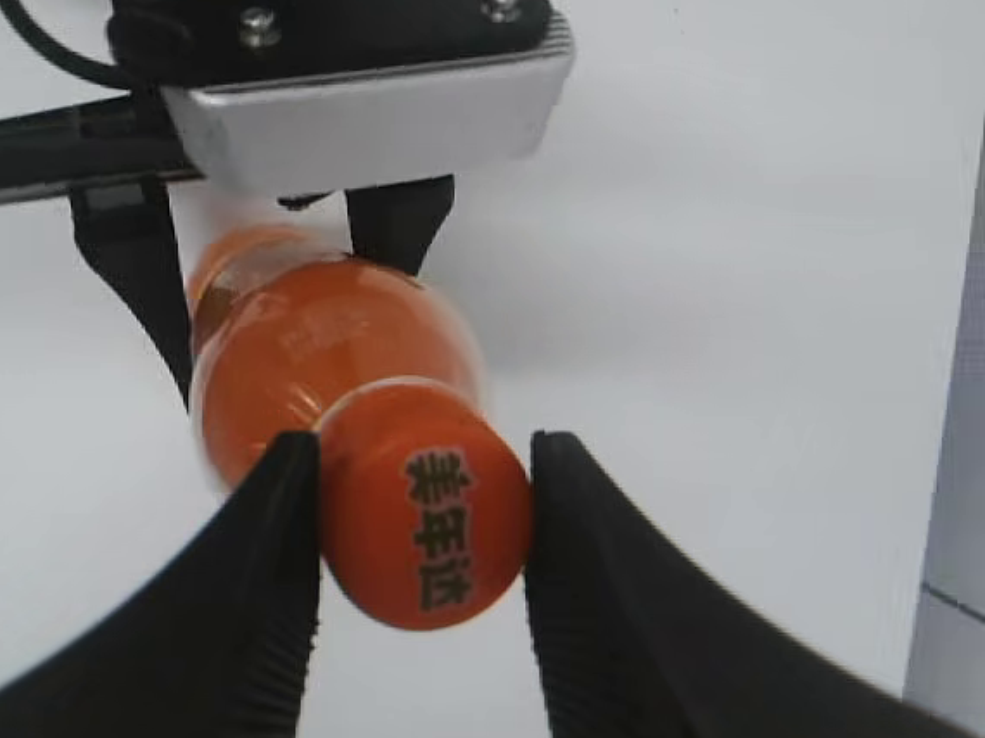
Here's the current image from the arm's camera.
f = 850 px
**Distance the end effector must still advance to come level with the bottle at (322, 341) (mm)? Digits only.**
36

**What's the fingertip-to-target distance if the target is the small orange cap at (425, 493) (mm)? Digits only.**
15

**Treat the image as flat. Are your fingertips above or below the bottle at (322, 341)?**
below

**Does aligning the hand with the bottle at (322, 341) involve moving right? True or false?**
false

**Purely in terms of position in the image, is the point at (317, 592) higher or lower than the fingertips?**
lower

